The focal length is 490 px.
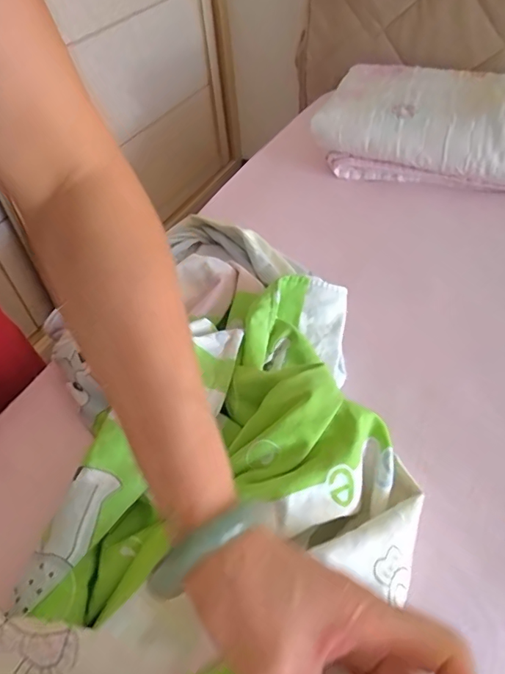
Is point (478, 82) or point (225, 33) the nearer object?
point (478, 82)

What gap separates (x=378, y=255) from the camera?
36.32 inches

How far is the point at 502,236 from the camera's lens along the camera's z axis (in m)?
0.795

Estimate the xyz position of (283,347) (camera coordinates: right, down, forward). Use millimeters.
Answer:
(36, 11, 566)

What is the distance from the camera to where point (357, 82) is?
84.8cm

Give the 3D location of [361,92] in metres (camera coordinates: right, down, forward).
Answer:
(0.192, -0.428, 0.831)

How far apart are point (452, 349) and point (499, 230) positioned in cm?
21.2

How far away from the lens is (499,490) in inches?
19.99

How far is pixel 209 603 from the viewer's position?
0.219m

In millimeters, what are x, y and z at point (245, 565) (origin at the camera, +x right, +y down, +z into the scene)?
(-3, 98, 222)

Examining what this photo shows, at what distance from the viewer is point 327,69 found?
3.689 ft

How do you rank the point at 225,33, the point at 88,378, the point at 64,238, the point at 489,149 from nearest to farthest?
the point at 64,238 < the point at 88,378 < the point at 489,149 < the point at 225,33

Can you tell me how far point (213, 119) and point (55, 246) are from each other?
4.324 feet

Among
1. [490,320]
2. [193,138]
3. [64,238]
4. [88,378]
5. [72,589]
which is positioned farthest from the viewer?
[193,138]

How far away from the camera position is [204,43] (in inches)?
51.70

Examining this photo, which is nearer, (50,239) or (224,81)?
(50,239)

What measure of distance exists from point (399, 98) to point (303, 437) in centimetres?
67.4

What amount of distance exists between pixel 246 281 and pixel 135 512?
302 mm

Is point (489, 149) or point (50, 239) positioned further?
point (489, 149)

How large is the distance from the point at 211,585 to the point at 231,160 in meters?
1.504

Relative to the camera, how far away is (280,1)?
114.1 cm

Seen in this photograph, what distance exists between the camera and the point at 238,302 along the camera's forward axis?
0.614 meters

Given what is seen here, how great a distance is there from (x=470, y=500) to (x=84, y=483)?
0.373 m
